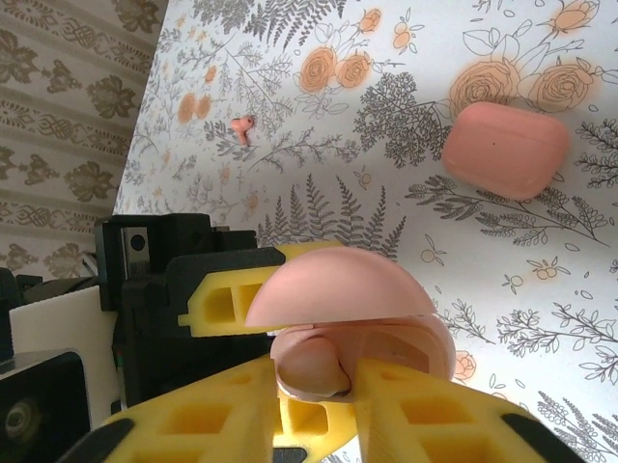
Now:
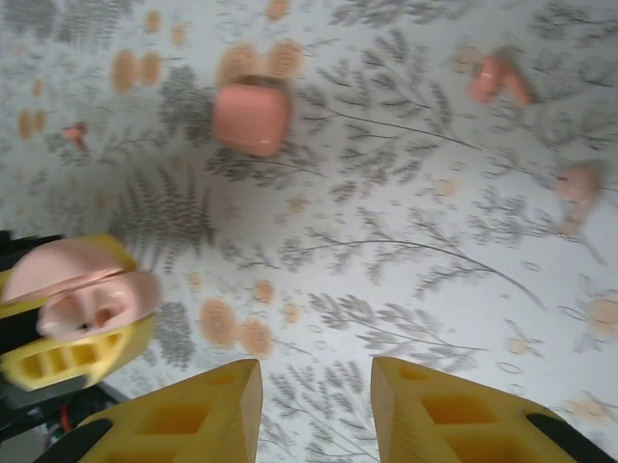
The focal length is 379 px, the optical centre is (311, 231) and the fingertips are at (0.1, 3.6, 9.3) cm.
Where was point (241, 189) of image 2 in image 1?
[455, 231]
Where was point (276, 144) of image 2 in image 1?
[539, 187]
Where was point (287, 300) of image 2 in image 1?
[496, 388]
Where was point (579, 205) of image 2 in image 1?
out of view
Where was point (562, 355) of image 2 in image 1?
out of view
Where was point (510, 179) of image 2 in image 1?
out of view
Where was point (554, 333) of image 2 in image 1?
out of view
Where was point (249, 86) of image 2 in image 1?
[512, 109]
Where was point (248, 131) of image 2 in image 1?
[501, 164]
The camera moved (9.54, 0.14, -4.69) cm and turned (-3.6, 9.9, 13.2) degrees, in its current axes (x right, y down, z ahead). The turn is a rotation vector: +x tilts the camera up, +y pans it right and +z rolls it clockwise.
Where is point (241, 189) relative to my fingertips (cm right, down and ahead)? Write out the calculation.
In image 1: (455, 231)
Lens distortion: small
With the camera's turn undone = (455, 231) rotated by (3.6, -9.9, -13.2) degrees = (379, 184)
Parallax in x = 379 - 241 = 138 px
Pixels from centre = 379 - 311 = 68 px
Depth = (focal length * move right - pixels from centre * move ahead) / parallax = (379 * 9.54 - 68 * (-4.69)) / 138 = (3615.66 - (-318.92)) / 138 = 3934.58 / 138 = 28.5 cm
Right of the camera = (x - centre x) * depth / focal length = (241 - 311) * 28.5 / 379 = -5.3 cm
Down from the camera = (y - centre y) * depth / focal length = (189 - 231) * 28.5 / 379 = -3.2 cm
From the fingertips = (right, down, depth) - fingertips = (-5.3, -3.2, 28.5) - (0.1, 3.6, 9.3) = (-5.4, -6.8, 19.2) cm
Between the fingers? no
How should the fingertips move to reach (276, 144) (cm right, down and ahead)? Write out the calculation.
In image 1: (539, 187)
Lens distortion: small
With the camera's turn undone = (539, 187) rotated by (3.6, -9.9, -13.2) degrees = (443, 127)
Parallax in x = 443 - 276 = 167 px
Pixels from centre = 443 - 311 = 132 px
Depth = (focal length * move right - pixels from centre * move ahead) / parallax = (379 * 9.54 - 132 * (-4.69)) / 167 = (3615.66 - (-619.08)) / 167 = 4234.74 / 167 = 25.4 cm
Right of the camera = (x - centre x) * depth / focal length = (276 - 311) * 25.4 / 379 = -2.3 cm
Down from the camera = (y - centre y) * depth / focal length = (144 - 231) * 25.4 / 379 = -5.8 cm
From the fingertips = (right, down, depth) - fingertips = (-2.3, -5.8, 25.4) - (0.1, 3.6, 9.3) = (-2.4, -9.4, 16.1) cm
Between the fingers? no
